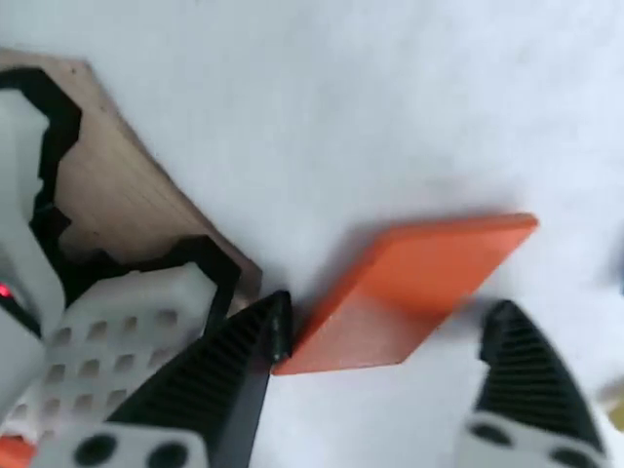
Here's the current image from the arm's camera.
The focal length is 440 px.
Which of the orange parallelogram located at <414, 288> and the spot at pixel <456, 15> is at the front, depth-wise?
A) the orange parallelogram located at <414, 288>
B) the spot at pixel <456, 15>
B) the spot at pixel <456, 15>
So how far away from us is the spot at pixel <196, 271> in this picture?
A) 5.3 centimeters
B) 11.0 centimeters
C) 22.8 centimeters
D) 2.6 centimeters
B) 11.0 centimeters
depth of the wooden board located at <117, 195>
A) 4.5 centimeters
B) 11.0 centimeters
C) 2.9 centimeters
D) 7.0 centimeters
B) 11.0 centimeters
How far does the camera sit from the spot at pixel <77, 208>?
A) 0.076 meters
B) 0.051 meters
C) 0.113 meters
C) 0.113 meters
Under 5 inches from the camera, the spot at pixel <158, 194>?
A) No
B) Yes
B) Yes
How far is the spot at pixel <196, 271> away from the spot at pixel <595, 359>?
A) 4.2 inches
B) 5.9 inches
A) 4.2 inches
